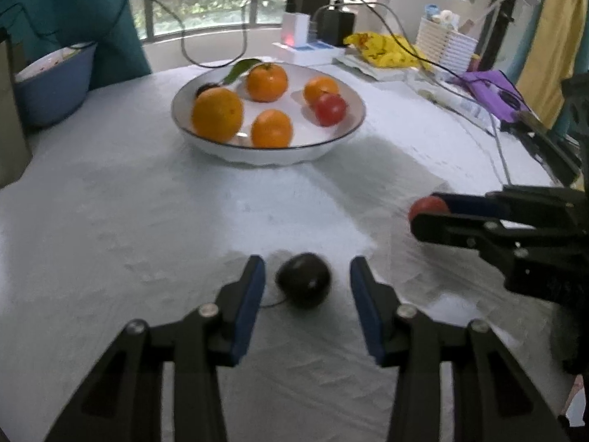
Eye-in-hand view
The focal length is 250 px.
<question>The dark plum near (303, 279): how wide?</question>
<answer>2.7 cm</answer>
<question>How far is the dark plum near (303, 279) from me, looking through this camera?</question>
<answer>11.3 cm</answer>
